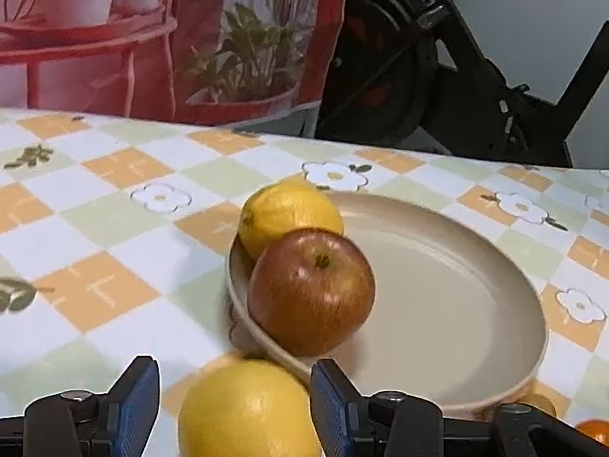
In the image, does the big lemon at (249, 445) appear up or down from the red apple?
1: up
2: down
2: down
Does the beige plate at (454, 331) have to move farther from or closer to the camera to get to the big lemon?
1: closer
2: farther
1: closer
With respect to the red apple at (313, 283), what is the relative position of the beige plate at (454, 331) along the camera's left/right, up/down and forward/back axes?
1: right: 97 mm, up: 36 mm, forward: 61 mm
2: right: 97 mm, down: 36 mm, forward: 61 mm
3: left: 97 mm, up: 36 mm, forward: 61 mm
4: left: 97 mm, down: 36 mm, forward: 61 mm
2: right: 97 mm, down: 36 mm, forward: 61 mm
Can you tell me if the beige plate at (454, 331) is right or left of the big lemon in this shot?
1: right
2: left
1: right
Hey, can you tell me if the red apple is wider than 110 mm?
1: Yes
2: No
2: No
